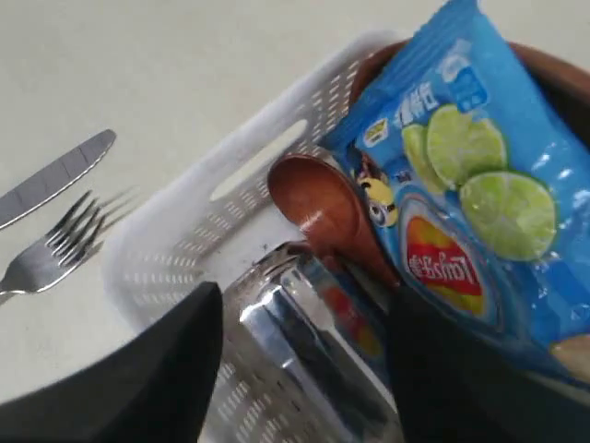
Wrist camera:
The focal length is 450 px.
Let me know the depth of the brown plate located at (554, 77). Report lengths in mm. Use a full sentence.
From the lens, the brown plate located at (554, 77) is about 122 mm away.

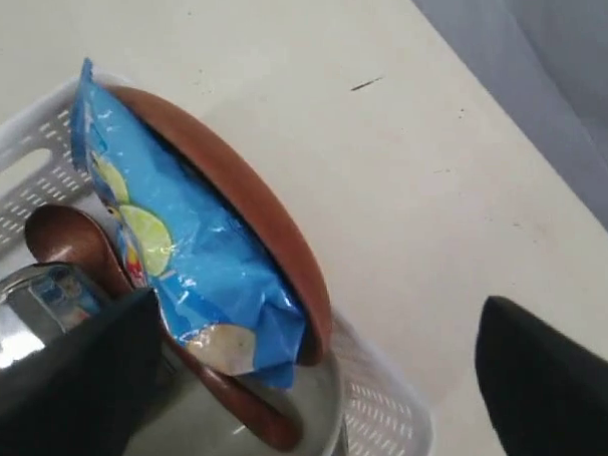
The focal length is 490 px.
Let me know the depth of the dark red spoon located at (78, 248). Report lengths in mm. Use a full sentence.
From the lens, the dark red spoon located at (78, 248) is about 236 mm away.

